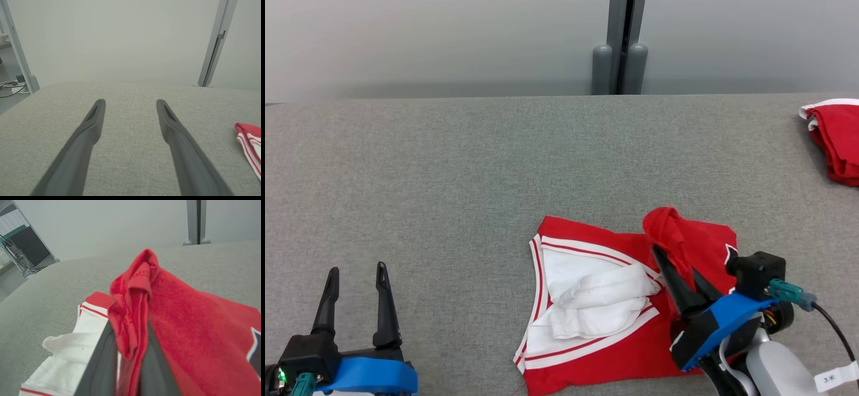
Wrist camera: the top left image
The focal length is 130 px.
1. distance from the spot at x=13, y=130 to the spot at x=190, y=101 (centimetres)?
38.9 centimetres
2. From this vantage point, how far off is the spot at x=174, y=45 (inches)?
24.4 inches
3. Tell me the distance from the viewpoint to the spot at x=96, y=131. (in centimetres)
8.3 centimetres
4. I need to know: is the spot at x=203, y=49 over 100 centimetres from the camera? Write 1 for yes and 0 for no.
0
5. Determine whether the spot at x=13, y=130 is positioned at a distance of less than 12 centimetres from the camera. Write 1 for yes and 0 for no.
0
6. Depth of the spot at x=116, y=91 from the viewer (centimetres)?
38.6 centimetres
